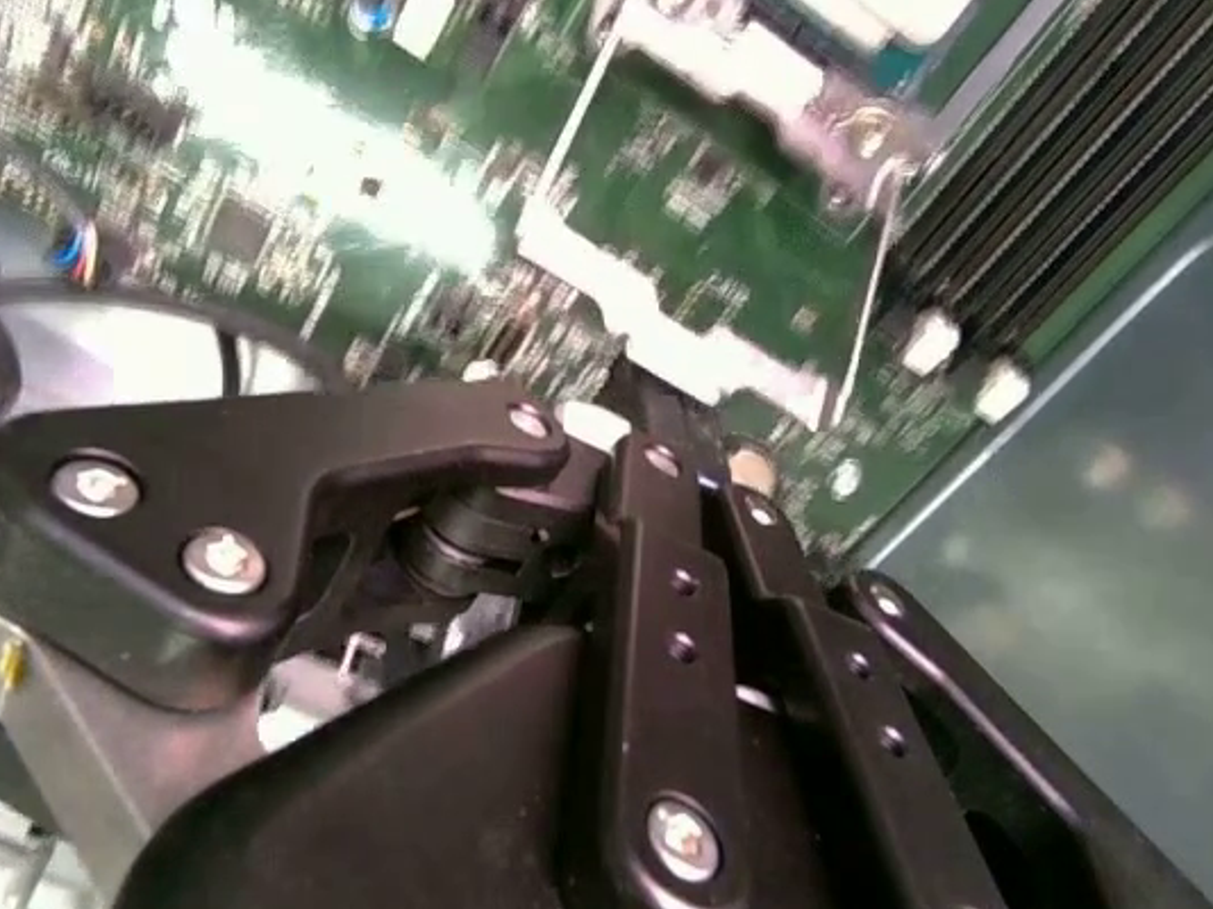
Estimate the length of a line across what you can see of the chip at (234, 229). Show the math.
Actual span ≈ 1.1 cm
Edge pixels: (213, 219), (264, 244)
Apparent span = √((264 - 213)² + (244 - 219)²) = 57 px
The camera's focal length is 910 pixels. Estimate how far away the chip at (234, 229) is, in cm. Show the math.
Depth = focal length × actual span / apparent span = 910 × 1.1 / 57 = 17.6 cm
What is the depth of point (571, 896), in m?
0.061
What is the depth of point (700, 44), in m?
0.163
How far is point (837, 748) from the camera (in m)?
0.082
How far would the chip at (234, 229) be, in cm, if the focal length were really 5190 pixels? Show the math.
Depth = focal length × actual span / apparent span = 5190 × 1.1 / 57 = 100.2 cm
